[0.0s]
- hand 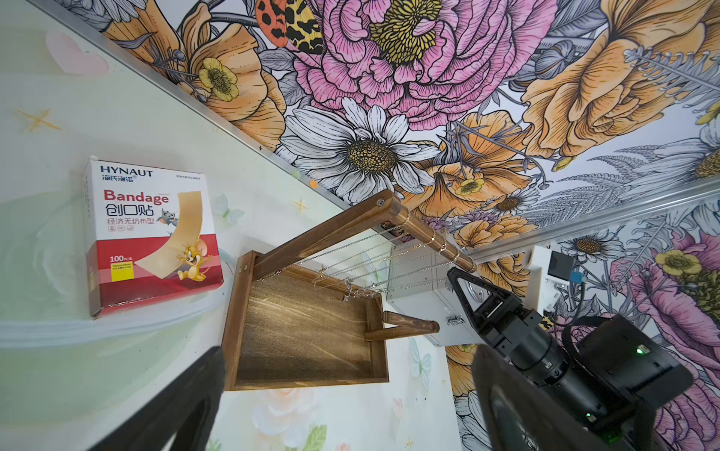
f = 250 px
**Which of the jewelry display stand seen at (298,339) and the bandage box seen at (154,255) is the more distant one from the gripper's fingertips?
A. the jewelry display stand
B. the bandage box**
A. the jewelry display stand

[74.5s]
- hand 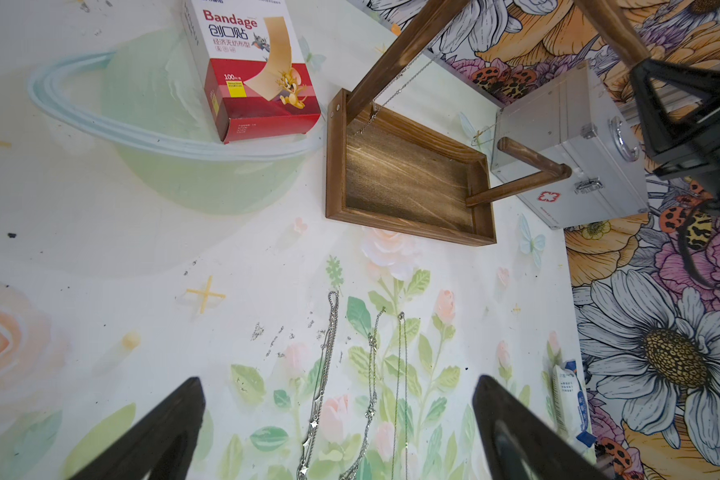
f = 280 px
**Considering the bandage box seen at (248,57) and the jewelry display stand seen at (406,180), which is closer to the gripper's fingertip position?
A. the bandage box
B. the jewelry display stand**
A. the bandage box

